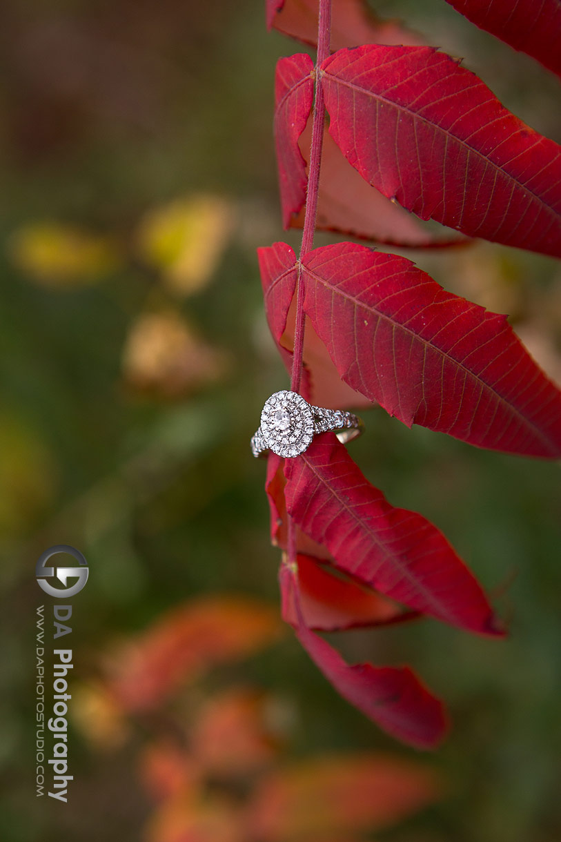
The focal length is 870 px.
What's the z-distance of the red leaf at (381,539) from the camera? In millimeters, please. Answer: Close to 165 mm.
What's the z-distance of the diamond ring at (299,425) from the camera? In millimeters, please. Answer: Close to 165 mm.
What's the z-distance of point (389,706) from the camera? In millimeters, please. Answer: Close to 176 mm.
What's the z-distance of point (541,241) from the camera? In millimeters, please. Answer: Close to 159 mm.
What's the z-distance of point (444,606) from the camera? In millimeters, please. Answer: Close to 169 mm.
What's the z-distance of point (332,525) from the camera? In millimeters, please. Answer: Close to 165 mm.
